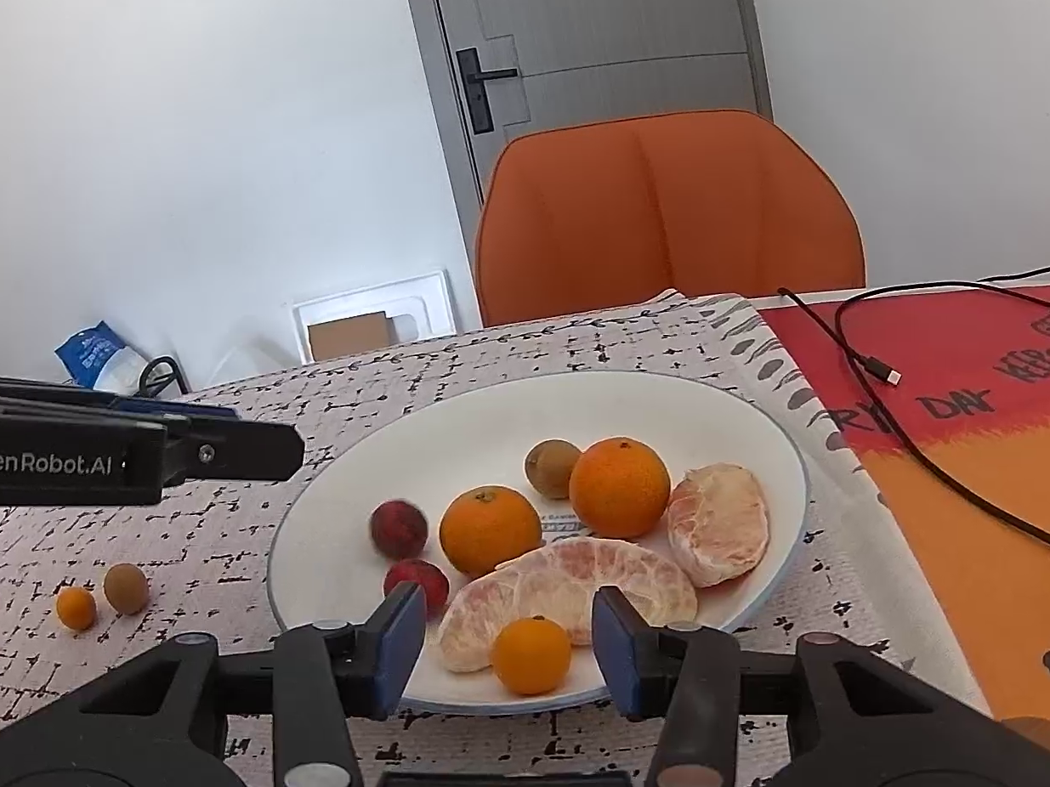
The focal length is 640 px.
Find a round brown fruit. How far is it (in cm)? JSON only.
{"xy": [551, 461], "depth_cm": 27.2}
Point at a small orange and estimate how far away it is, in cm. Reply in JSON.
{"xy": [621, 484], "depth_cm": 23.3}
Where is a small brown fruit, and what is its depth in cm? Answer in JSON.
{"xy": [126, 584], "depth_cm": 26.9}
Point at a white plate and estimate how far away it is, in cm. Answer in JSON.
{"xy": [466, 442], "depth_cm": 31.0}
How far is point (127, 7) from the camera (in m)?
1.29
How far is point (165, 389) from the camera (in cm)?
182.1
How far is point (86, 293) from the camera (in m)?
1.74
